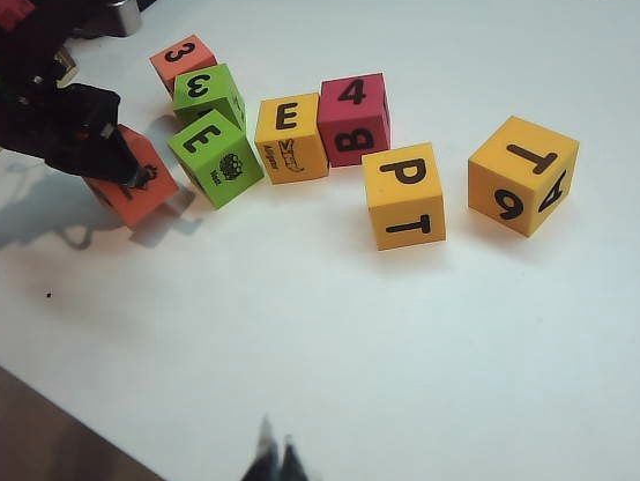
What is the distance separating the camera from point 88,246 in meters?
0.46

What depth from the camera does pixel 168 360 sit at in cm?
37.4

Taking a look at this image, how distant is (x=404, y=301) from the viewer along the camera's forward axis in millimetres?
357

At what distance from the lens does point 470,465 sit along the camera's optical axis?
28.8 cm

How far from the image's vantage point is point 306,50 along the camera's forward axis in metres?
0.56

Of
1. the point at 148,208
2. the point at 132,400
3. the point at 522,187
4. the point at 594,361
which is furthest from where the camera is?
the point at 148,208

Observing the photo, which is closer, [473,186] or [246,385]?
[246,385]

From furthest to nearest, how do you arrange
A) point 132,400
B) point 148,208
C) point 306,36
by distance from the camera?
point 306,36, point 148,208, point 132,400

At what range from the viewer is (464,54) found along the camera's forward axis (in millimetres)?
495

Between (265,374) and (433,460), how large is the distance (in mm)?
120

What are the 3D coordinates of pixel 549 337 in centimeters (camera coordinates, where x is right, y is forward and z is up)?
(14.0, 32.0, -5.9)

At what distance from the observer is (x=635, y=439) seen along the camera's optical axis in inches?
10.87

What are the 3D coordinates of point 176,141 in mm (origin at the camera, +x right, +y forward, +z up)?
(-119, 439, 82)

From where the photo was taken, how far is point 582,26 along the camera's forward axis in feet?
1.57

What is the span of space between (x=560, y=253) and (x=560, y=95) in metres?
0.16

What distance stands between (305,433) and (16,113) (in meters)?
0.26

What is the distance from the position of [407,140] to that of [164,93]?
0.929 feet

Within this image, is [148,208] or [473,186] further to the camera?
[148,208]

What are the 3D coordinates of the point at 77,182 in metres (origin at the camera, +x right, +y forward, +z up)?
(-0.235, 0.516, 0.056)

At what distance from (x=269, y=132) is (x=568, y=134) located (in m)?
0.23

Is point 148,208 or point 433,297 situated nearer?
point 433,297

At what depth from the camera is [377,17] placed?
56.4 centimetres

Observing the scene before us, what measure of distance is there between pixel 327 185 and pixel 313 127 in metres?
0.05
